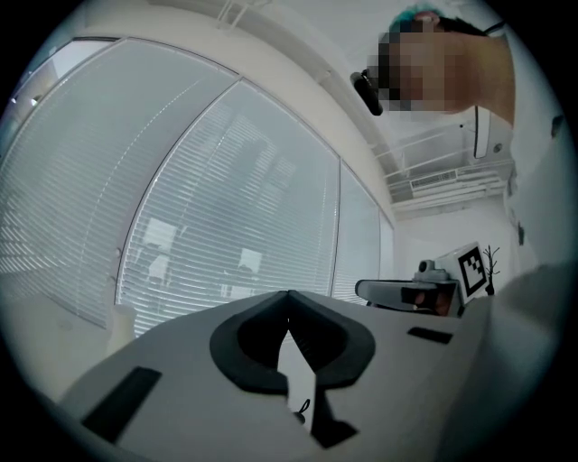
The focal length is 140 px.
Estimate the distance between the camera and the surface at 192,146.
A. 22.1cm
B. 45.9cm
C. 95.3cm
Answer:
B
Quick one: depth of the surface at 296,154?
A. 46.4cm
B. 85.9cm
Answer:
B
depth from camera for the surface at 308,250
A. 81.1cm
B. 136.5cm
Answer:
A
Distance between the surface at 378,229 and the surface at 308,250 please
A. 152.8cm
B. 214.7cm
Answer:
A
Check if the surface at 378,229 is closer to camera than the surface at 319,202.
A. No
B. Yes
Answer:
A
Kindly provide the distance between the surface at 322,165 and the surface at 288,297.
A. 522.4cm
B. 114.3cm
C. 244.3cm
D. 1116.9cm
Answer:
B
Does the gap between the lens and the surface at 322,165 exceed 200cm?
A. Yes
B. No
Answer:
B
